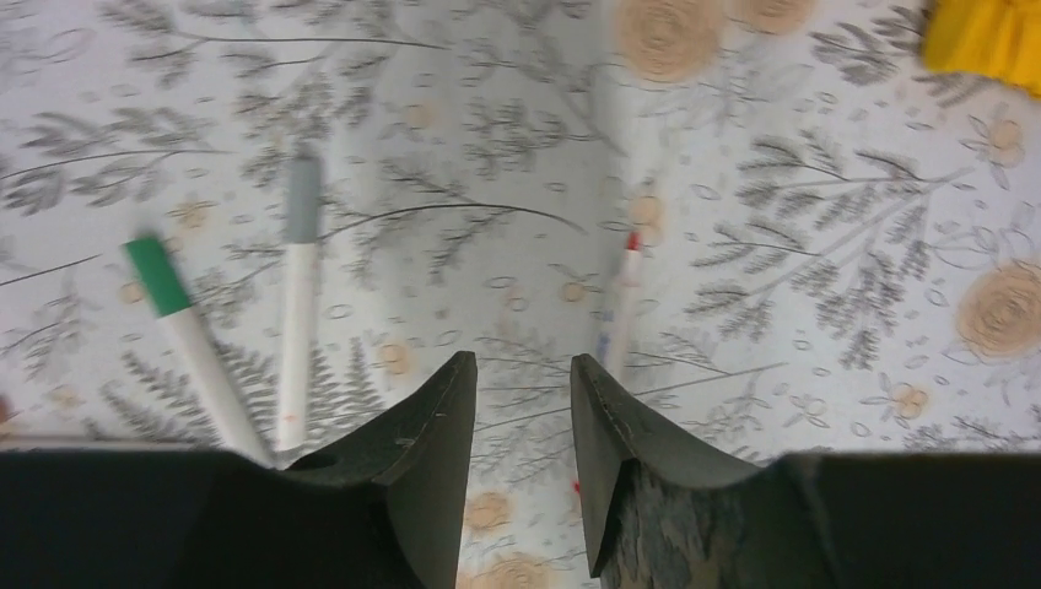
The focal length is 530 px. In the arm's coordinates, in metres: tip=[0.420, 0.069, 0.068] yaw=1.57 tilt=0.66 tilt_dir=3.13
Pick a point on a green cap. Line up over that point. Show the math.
Green cap: at (146, 252)
Spot straight below the gripper: (523, 310)
Error right in the picture ≈ -0.144 m
Error up in the picture ≈ 0.026 m
Picture right, in the arm's axes = (cos(yaw), sin(yaw)) = (cos(1.57), sin(1.57)) = (0.001, 1.000)
Picture up, in the arm's axes = (-sin(yaw), cos(yaw)) = (-1.000, 0.001)
Move = error right × picture right + error up × picture up = -0.144 × (0.001, 1.000) + 0.026 × (-1.000, 0.001) = (-0.026, -0.144) m
New position = tip + move = (0.420, 0.069) + (-0.026, -0.144) = (0.394, -0.075) m
Length of the move = √((-0.026)² + (-0.144)²) = 0.146 m
Lined up before moving (within 0.02 m)? 0.146 ≥ 0.02, so no
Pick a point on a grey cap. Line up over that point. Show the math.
Grey cap: at (305, 166)
Spot straight below the gripper: (523, 310)
Error right in the picture ≈ -0.082 m
Error up in the picture ≈ 0.057 m
Picture right, in the arm's axes = (cos(yaw), sin(yaw)) = (cos(1.57), sin(1.57)) = (0.001, 1.000)
Picture up, in the arm's axes = (-sin(yaw), cos(yaw)) = (-1.000, 0.001)
Move = error right × picture right + error up × picture up = -0.082 × (0.001, 1.000) + 0.057 × (-1.000, 0.001) = (-0.057, -0.082) m
New position = tip + move = (0.420, 0.069) + (-0.057, -0.082) = (0.363, -0.013) m
Length of the move = √((-0.057)² + (-0.082)²) = 0.100 m
Lined up before moving (within 0.02 m)? 0.100 ≥ 0.02, so no
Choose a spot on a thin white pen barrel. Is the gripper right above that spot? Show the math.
Thin white pen barrel: at (301, 252)
Spot straight below the gripper: (523, 310)
Error right in the picture ≈ -0.087 m
Error up in the picture ≈ 0.025 m
Picture right, in the arm's axes = (cos(yaw), sin(yaw)) = (cos(1.57), sin(1.57)) = (0.001, 1.000)
Picture up, in the arm's axes = (-sin(yaw), cos(yaw)) = (-1.000, 0.001)
Move = error right × picture right + error up × picture up = -0.087 × (0.001, 1.000) + 0.025 × (-1.000, 0.001) = (-0.025, -0.087) m
New position = tip + move = (0.420, 0.069) + (-0.025, -0.087) = (0.395, -0.018) m
Length of the move = √((-0.025)² + (-0.087)²) = 0.091 m
Lined up (within 0.02 m)? 0.091 ≥ 0.02, so no
